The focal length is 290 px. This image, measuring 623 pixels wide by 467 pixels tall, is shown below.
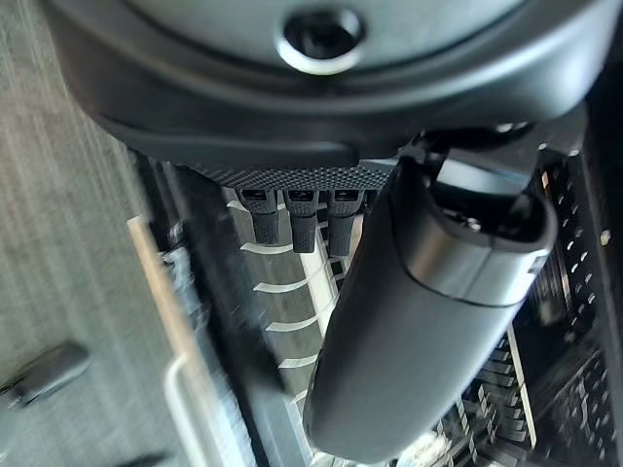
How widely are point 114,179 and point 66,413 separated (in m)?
0.432

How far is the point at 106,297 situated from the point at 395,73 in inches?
26.56

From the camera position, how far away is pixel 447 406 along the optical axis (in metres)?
0.064

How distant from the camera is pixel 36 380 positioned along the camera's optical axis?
497 millimetres

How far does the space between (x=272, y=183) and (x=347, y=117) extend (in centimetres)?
6.6

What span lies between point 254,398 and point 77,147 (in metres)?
0.622

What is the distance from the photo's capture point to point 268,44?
0.041m

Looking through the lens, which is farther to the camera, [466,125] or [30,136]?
[30,136]

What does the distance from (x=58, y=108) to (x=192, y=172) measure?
1.970 ft

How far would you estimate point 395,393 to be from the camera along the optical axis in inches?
2.45

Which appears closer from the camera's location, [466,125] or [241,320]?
[466,125]

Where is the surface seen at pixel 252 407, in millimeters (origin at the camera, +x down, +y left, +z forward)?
(82, 36, 150)

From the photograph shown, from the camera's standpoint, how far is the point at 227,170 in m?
0.094

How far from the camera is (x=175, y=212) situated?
0.146m

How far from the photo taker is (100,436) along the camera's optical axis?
547 mm

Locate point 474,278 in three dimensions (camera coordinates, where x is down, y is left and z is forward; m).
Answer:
(0.006, -0.025, 0.048)

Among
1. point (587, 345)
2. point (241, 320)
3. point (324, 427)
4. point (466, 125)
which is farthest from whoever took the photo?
point (587, 345)

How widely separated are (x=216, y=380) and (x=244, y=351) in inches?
0.96

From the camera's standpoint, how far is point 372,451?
0.075 m

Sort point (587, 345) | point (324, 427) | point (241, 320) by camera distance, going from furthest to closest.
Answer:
1. point (587, 345)
2. point (241, 320)
3. point (324, 427)

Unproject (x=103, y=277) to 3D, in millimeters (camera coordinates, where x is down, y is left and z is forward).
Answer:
(62, 414, 556)

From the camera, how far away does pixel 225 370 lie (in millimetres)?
163

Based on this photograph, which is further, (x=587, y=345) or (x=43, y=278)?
(x=43, y=278)
